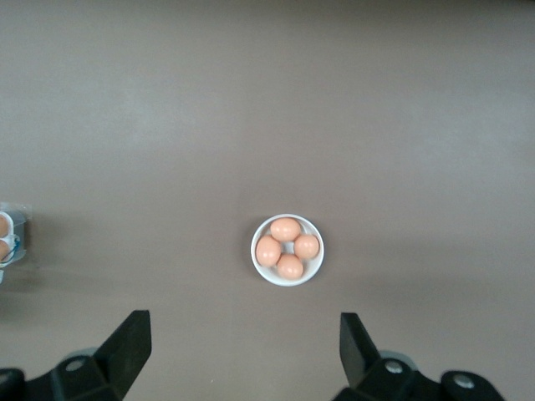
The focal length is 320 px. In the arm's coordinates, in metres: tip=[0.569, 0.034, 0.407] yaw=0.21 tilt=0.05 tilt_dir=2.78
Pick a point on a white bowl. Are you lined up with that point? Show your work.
White bowl: at (311, 265)
Where the gripper would land: (270, 214)
Error right in the picture ≈ 0.068 m
Error up in the picture ≈ -0.081 m
Picture right, in the arm's axes = (cos(yaw), sin(yaw)) = (cos(0.21), sin(0.21)) = (0.978, 0.208)
Picture up, in the arm's axes = (-sin(yaw), cos(yaw)) = (-0.208, 0.978)
Move = error right × picture right + error up × picture up = 0.068 × (0.978, 0.208) + (-0.081) × (-0.208, 0.978) = (0.083, -0.065) m
Goal = tip + move = (0.569, 0.034) + (0.083, -0.065) = (0.652, -0.031) m
Distance to move = √(0.083² + (-0.065)²) = 0.105 m
Lined up (within 0.02 m)? 0.105 ≥ 0.02, so no
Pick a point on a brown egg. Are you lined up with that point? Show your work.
Brown egg: at (288, 266)
Where the gripper would land: (270, 214)
Error right in the picture ≈ 0.030 m
Error up in the picture ≈ -0.080 m
Picture right, in the arm's axes = (cos(yaw), sin(yaw)) = (cos(0.21), sin(0.21)) = (0.978, 0.208)
Picture up, in the arm's axes = (-sin(yaw), cos(yaw)) = (-0.208, 0.978)
Move = error right × picture right + error up × picture up = 0.030 × (0.978, 0.208) + (-0.080) × (-0.208, 0.978) = (0.046, -0.072) m
Goal = tip + move = (0.569, 0.034) + (0.046, -0.072) = (0.615, -0.038) m
Distance to move = √(0.046² + (-0.072)²) = 0.085 m
Lined up (within 0.02 m)? 0.085 ≥ 0.02, so no
